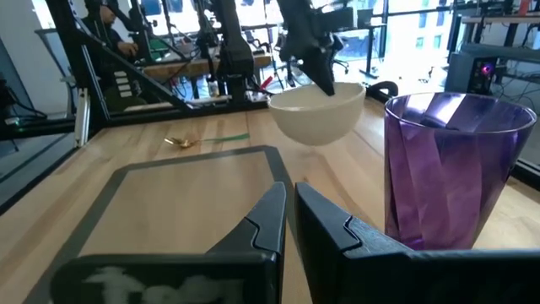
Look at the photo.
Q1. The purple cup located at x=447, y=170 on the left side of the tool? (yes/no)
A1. No.

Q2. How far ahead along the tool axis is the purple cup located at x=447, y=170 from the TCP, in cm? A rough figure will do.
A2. 6

